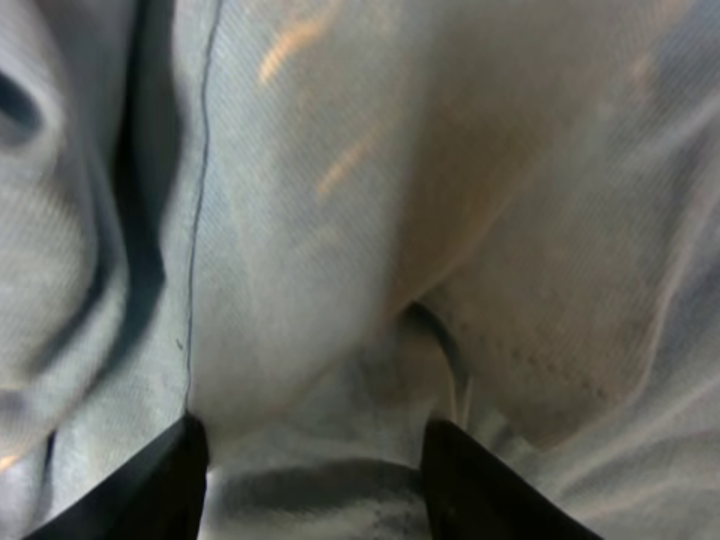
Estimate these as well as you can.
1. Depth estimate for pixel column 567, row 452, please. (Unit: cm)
9.5 centimeters
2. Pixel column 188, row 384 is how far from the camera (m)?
0.099 meters
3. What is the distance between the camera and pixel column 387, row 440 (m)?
0.098 meters
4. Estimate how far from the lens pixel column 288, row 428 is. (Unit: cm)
9.9 centimeters
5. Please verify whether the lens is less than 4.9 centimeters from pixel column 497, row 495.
no
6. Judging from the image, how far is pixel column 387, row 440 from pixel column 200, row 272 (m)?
0.050 meters
